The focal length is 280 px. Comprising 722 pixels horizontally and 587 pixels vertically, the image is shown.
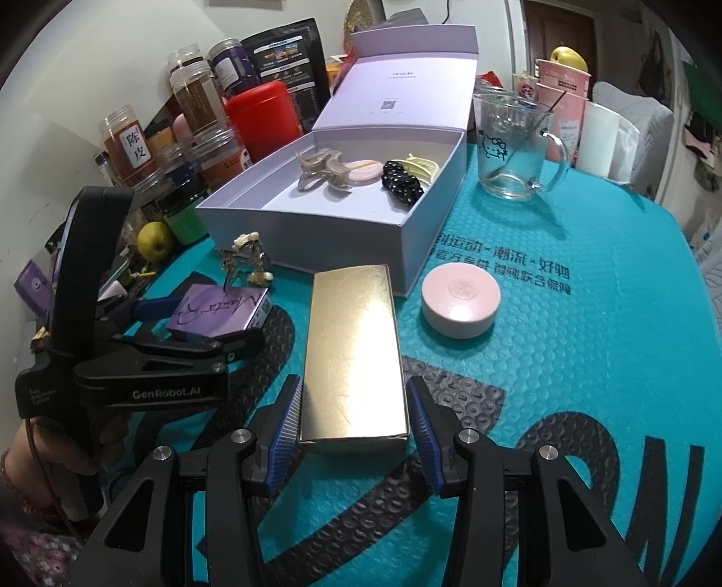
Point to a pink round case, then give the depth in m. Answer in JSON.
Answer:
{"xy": [460, 300], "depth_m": 0.154}

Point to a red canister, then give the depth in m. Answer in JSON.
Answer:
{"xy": [264, 120], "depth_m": 0.309}

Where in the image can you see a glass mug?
(515, 154)

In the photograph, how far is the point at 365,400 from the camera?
0.109m

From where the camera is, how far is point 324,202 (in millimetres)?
295

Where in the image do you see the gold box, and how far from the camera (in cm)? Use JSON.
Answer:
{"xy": [354, 352], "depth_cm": 12.4}

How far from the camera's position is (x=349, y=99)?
0.335 meters

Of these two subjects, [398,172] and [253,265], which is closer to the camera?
[253,265]

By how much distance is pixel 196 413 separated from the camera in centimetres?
15.7

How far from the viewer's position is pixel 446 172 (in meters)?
0.206

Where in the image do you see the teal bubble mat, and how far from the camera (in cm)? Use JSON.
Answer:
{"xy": [564, 370], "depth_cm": 13.1}

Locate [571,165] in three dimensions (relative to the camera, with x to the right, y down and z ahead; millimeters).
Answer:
(342, -227, 296)

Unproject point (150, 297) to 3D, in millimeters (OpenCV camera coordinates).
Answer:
(-238, -12, 259)

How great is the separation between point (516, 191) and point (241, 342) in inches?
11.48

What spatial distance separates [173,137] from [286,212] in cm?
35.4

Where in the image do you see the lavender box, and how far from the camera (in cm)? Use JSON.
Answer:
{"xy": [343, 226], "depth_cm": 16.8}

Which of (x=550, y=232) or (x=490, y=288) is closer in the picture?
(x=490, y=288)

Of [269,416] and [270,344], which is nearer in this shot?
[269,416]

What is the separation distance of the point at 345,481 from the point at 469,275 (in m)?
0.139

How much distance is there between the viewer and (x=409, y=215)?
6.11 inches

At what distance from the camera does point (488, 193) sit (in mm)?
265

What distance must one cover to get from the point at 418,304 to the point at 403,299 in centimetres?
1.2

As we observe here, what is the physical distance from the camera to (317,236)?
0.611ft
